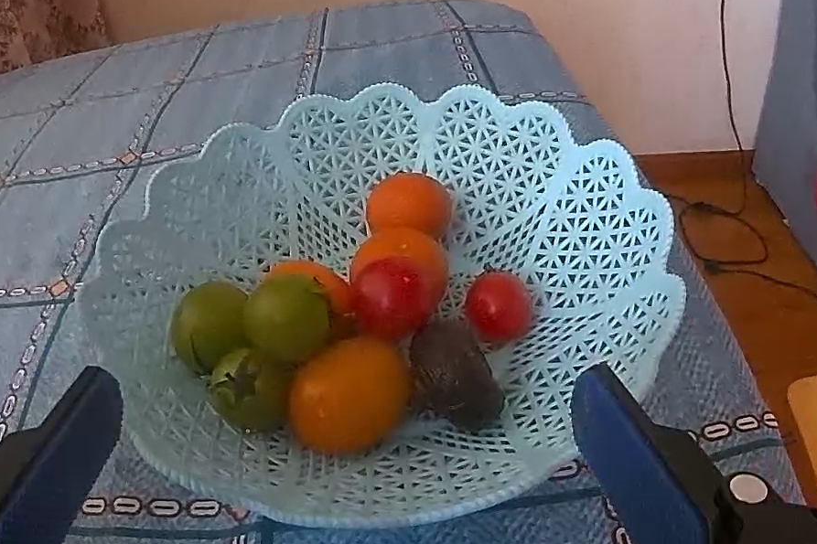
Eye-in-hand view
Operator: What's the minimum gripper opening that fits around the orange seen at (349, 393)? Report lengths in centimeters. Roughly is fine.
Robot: Around 4 cm
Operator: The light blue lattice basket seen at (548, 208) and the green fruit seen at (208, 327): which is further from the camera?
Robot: The light blue lattice basket
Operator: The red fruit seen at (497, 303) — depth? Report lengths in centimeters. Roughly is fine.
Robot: Around 20 cm
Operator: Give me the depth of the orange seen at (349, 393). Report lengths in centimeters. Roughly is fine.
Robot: Around 17 cm
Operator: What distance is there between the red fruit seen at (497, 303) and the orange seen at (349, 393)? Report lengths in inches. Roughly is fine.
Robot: Around 3 in
